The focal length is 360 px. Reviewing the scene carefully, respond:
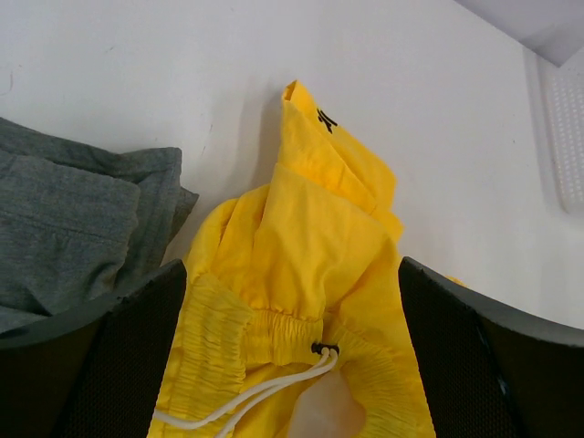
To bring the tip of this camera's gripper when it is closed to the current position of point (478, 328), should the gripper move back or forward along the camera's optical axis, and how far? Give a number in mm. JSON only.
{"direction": "back", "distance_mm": 66}

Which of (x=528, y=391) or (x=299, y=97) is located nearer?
(x=528, y=391)

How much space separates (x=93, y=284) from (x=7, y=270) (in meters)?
0.050

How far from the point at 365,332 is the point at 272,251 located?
113 millimetres

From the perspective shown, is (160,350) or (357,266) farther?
(357,266)

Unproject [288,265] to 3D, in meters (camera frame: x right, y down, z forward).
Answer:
(-0.002, 0.033, 0.287)

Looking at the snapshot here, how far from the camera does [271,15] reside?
41.7 cm

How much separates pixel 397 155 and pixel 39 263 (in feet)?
1.318

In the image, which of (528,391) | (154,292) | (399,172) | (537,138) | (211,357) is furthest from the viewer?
(537,138)

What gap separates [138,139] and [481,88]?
1.792 ft

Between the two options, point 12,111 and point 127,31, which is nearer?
point 12,111

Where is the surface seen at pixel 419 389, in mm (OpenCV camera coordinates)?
(109, 139, 291)

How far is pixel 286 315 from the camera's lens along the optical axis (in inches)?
11.68

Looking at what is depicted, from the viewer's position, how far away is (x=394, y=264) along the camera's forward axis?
0.312 meters

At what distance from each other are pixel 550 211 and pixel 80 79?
27.74 inches

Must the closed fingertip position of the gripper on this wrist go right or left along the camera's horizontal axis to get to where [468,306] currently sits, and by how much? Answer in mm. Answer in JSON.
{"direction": "right", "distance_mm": 48}

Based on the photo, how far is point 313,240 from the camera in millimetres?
289

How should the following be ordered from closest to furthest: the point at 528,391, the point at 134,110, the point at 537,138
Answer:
the point at 528,391
the point at 134,110
the point at 537,138

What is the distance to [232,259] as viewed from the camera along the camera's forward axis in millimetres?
296

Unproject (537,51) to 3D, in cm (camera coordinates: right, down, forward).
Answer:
(49.4, -34.7, 67.4)

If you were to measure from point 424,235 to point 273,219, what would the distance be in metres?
0.250

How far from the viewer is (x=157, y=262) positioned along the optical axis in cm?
29.7

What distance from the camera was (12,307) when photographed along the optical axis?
0.749 feet

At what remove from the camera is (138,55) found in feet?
1.106

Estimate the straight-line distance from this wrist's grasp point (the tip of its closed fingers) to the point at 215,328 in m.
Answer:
0.144

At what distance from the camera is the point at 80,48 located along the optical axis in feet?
1.032

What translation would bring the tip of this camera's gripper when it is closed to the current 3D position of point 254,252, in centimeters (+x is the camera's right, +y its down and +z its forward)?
(-2.9, 0.6, 14.8)
